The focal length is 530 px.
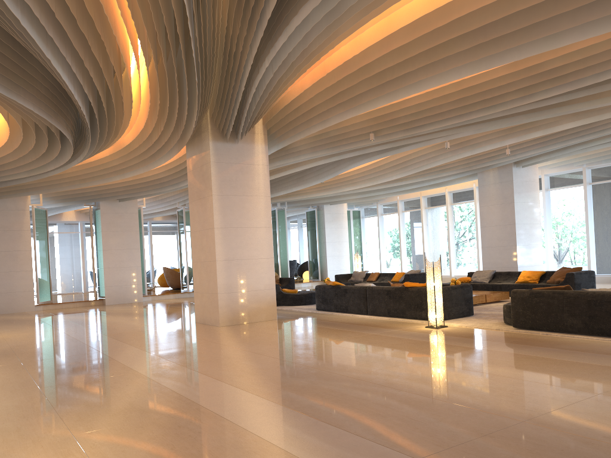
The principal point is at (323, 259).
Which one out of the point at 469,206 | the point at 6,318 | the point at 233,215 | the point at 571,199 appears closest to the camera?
the point at 233,215

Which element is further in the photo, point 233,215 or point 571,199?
point 571,199

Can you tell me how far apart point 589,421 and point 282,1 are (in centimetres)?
467

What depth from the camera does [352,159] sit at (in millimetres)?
13614

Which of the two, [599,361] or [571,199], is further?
[571,199]

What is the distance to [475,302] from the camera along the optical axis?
11.1 m

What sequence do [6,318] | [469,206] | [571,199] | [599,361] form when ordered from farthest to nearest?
[469,206], [571,199], [6,318], [599,361]

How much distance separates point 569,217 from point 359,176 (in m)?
6.73

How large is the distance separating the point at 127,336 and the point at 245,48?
5.61m

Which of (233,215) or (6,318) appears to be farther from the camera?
(6,318)

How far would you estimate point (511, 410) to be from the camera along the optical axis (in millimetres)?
3880

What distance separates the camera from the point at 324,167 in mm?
15077

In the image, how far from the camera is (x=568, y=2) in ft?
18.3

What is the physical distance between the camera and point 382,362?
588cm

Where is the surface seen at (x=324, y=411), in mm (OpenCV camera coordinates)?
(8, 1181, 4119)

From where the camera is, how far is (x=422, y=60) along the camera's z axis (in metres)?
7.02

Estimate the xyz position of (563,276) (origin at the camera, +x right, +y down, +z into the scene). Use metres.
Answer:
(5.46, 0.38, 12.06)

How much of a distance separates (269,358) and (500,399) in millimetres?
3113

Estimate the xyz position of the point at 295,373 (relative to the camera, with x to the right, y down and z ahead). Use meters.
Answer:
(-0.30, 1.20, 5.54)

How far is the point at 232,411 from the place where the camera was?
167 inches

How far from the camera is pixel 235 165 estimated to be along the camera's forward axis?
10.3 m

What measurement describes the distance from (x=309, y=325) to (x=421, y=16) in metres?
5.30

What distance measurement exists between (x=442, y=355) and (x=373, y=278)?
11.6 m
